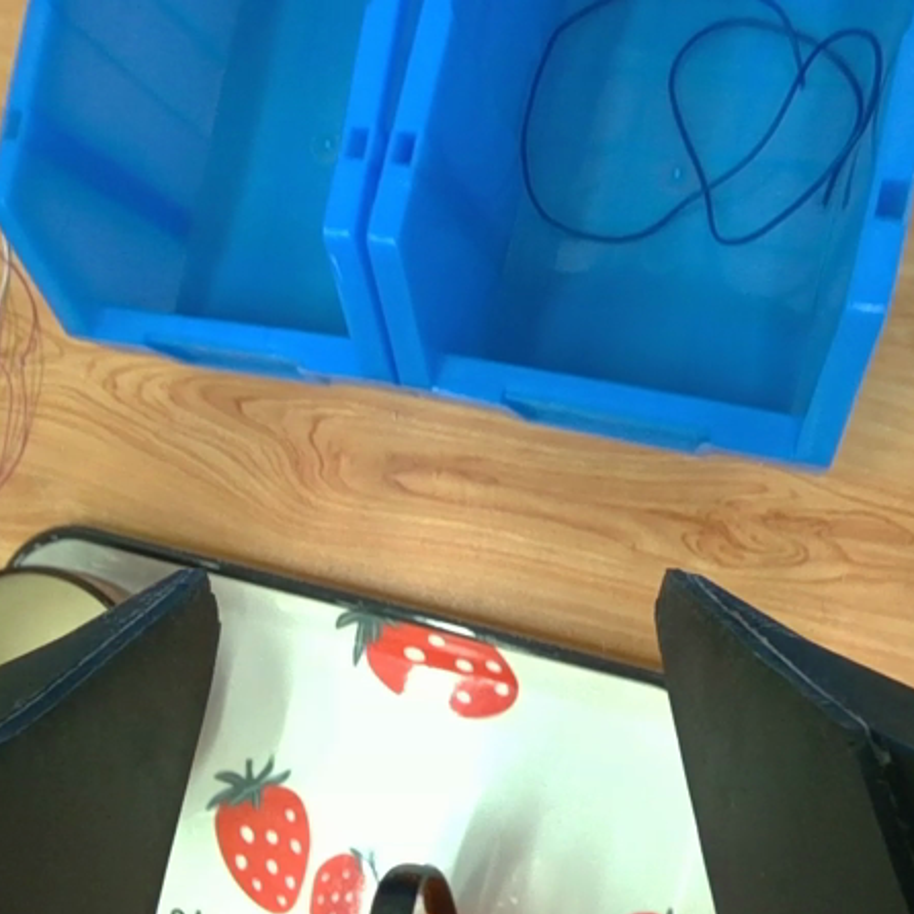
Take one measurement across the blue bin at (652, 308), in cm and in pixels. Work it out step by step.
Physical size ≈ 15.2 cm
Opposite edges: (391, 141), (902, 242)
Apparent size = √((902 - 391)² + (242 - 141)²) = 521 px
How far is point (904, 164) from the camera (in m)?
0.233
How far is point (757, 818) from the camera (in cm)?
10.1
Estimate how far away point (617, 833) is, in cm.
34.0
